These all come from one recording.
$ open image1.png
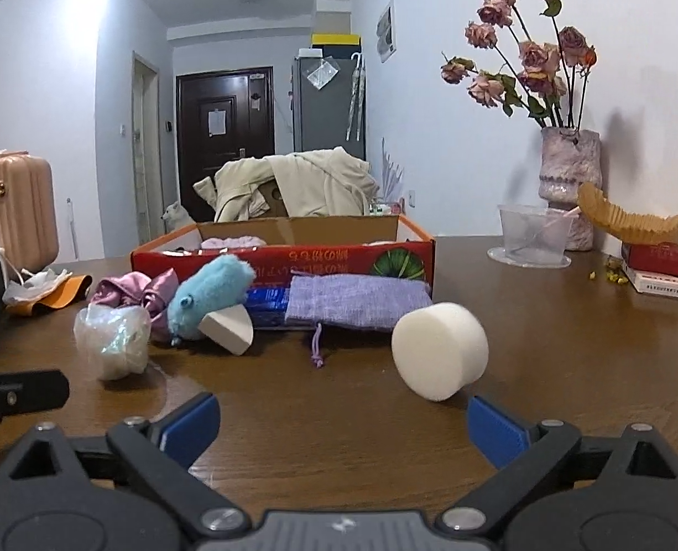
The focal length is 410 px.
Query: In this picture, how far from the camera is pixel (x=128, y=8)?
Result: ~2639 mm.
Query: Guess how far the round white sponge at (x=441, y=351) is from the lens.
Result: ~239 mm.
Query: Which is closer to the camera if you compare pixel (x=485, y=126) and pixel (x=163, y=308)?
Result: Pixel (x=163, y=308).
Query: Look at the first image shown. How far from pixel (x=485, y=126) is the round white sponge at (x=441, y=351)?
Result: ~1161 mm.
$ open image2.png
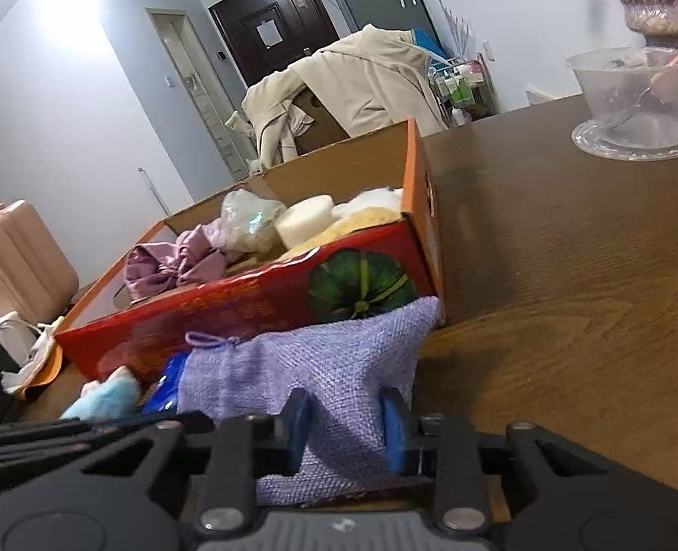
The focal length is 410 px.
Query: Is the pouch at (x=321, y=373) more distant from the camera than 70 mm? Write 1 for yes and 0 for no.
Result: 1
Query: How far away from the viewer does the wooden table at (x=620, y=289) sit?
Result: ~183 mm.
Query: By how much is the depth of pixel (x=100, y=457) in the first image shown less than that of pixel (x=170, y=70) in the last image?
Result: 2812 mm.
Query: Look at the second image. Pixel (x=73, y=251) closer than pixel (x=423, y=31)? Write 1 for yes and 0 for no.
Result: 0
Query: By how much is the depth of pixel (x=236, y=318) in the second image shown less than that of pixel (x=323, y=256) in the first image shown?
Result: 170 mm.
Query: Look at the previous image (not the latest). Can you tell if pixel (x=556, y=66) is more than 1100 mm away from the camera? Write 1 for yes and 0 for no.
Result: 0
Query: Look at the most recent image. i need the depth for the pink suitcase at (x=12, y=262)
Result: ~532 mm.
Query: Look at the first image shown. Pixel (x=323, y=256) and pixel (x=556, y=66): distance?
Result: ~557 mm.
